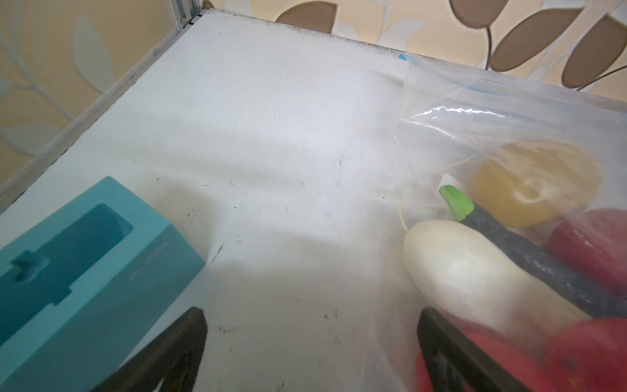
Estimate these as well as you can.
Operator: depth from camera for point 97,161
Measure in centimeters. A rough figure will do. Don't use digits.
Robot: eighteen centimetres
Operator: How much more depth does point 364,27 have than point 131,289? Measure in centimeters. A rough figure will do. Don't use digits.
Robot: twenty-six centimetres
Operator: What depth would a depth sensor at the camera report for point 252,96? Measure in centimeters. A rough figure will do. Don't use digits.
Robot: twenty-four centimetres
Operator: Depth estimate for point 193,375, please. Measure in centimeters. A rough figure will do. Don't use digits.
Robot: nine centimetres
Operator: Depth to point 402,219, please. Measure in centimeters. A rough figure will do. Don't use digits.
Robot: eighteen centimetres
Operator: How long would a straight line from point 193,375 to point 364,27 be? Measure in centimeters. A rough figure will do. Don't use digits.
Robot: forty-five centimetres
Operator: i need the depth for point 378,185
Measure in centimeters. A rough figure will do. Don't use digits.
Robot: twenty centimetres
